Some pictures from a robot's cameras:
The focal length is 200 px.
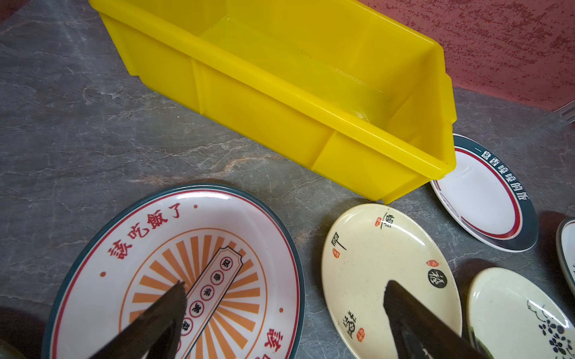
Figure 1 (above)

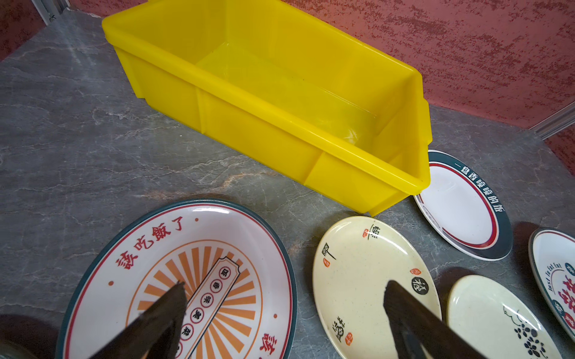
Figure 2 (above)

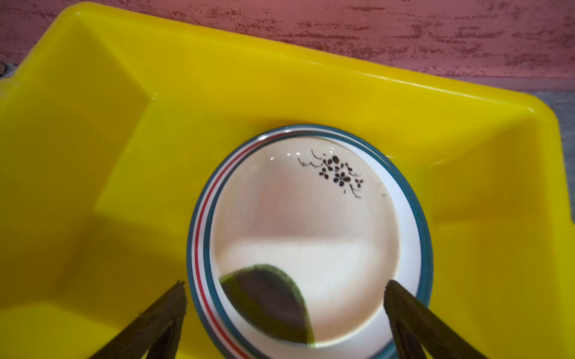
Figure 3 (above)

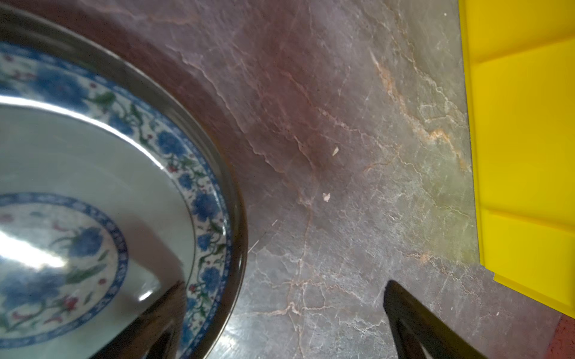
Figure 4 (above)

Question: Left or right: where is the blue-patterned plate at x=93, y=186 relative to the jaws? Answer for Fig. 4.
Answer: To line up with the blue-patterned plate at x=93, y=186, the gripper must shift left.

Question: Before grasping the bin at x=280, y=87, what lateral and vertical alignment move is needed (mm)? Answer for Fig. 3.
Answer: The horizontal and vertical correction to target the bin at x=280, y=87 is 3 millimetres to the left and 75 millimetres up.

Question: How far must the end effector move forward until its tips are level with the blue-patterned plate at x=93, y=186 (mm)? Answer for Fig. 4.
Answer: The fingertips would draw even with the blue-patterned plate at x=93, y=186 after a forward move of 7 millimetres.

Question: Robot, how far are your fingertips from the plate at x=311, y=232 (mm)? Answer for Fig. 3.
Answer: Measured at the fingertips, my distance to the plate at x=311, y=232 is 93 millimetres.

